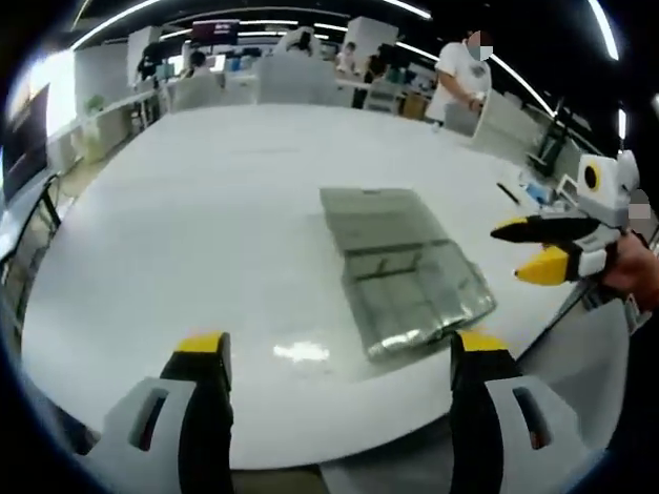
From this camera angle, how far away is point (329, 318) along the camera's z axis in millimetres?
230

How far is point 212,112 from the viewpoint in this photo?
75.8cm

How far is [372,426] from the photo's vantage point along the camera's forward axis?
0.153 meters

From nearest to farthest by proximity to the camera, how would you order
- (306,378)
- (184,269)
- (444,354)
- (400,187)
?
(306,378) → (444,354) → (184,269) → (400,187)

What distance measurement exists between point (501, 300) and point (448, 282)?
0.364ft

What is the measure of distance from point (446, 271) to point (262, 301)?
0.810 feet

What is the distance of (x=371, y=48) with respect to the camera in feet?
9.268

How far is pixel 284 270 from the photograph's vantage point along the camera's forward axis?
266 mm

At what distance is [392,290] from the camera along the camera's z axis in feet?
0.867

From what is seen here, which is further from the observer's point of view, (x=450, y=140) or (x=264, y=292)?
(x=450, y=140)

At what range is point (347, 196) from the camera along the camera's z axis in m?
0.322

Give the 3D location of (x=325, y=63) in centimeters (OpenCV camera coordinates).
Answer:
(-3.5, -104.2, 95.8)

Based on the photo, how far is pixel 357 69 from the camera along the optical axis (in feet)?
9.943

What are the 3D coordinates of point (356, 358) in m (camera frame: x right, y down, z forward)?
(0.026, 0.112, 0.202)

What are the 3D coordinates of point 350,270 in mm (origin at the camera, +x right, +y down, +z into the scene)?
(21, 24, 224)

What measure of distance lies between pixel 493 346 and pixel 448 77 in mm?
1538

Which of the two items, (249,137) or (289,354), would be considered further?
(249,137)

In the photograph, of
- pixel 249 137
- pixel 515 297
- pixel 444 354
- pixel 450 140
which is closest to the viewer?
pixel 444 354

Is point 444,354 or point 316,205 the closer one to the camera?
point 444,354

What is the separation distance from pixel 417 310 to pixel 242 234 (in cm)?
25.1

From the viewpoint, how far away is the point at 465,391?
2.47 inches

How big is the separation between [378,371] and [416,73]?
4.836 m

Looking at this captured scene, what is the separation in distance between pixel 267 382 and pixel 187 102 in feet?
7.325
